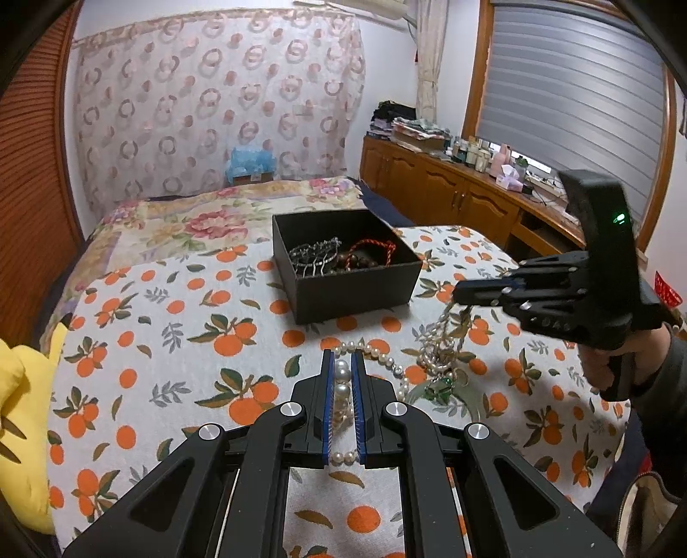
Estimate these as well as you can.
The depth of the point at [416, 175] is 1.67 meters.
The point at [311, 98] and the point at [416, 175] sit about 1.03 meters from each other.
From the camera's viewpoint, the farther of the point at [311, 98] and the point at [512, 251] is the point at [311, 98].
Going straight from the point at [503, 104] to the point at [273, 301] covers 2.09 meters.
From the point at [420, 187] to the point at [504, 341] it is 1.65 meters.
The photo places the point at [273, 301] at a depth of 0.27 meters.
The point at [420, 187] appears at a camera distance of 1.67 meters.
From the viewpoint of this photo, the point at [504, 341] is 0.26 meters away.
